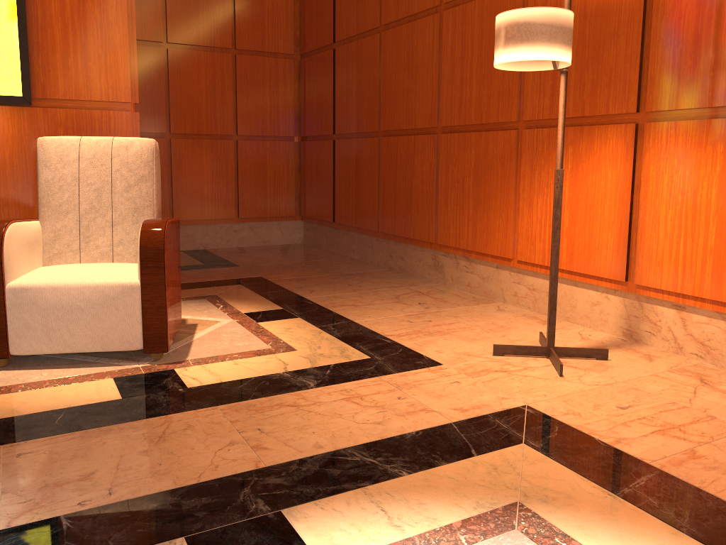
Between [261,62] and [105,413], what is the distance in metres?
4.57

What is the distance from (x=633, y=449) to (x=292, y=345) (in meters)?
1.55

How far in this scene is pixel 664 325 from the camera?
291cm

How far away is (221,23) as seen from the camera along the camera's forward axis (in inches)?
230

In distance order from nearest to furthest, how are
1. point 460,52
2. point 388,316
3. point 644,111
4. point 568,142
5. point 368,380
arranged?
point 368,380, point 644,111, point 568,142, point 388,316, point 460,52

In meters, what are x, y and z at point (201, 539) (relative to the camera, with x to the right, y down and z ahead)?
(-0.37, 0.67, 1.44)

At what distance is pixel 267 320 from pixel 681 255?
2054 millimetres

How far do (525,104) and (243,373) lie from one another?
7.10 ft

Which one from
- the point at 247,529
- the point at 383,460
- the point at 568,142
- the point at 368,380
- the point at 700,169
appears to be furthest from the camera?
the point at 568,142

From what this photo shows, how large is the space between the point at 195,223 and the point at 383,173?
2.07 m

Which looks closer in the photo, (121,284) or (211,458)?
(211,458)

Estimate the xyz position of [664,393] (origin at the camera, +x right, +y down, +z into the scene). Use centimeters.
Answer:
(114, 55, 237)

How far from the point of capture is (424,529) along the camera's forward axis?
1485 millimetres

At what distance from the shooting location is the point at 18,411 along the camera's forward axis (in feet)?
7.08

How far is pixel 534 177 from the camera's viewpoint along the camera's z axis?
138 inches

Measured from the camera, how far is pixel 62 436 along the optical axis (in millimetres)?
1962

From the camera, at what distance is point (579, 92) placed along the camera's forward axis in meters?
3.20

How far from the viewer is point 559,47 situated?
2.37m

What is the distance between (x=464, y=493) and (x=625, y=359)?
57.2 inches

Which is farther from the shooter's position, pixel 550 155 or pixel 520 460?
pixel 550 155

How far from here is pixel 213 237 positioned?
609cm

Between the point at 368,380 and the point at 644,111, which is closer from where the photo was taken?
the point at 368,380

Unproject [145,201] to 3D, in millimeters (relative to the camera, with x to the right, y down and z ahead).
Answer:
(-1041, -221, 3010)
